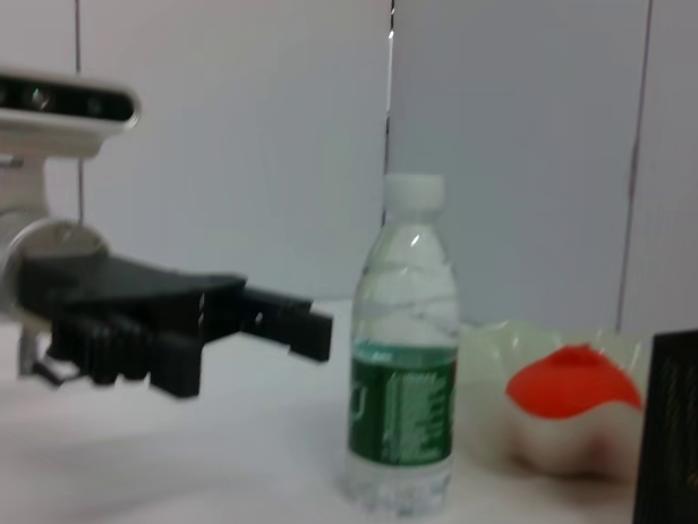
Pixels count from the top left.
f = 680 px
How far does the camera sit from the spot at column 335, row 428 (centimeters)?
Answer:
48.8 centimeters
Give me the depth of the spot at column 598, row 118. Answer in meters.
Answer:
0.662 meters
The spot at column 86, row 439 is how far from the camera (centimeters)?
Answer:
45.5 centimeters
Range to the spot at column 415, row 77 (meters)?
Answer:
0.904 meters
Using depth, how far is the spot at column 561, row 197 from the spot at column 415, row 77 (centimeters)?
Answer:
29.6 centimeters
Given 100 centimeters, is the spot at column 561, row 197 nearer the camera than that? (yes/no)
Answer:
yes
